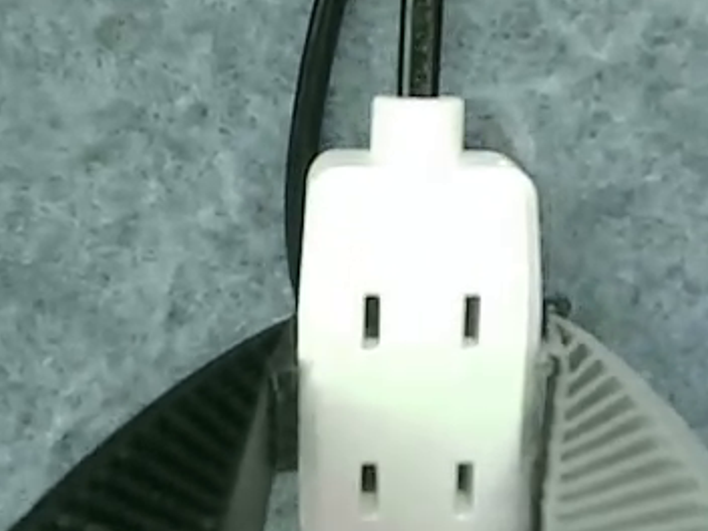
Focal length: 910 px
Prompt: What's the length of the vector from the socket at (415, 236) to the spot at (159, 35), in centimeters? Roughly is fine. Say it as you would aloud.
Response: four centimetres

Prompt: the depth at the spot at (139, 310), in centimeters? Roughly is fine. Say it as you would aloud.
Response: thirteen centimetres

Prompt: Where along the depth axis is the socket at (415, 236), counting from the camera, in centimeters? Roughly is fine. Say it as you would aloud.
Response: eleven centimetres

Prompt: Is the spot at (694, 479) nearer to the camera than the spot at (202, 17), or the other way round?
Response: the spot at (694, 479)

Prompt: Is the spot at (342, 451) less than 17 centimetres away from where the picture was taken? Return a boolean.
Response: true

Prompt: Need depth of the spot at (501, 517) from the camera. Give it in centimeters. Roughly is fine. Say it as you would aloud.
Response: twelve centimetres

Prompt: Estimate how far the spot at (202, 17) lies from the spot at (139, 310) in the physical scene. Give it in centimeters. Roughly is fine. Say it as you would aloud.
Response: four centimetres

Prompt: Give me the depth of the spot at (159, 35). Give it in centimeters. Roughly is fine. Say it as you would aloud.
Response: twelve centimetres

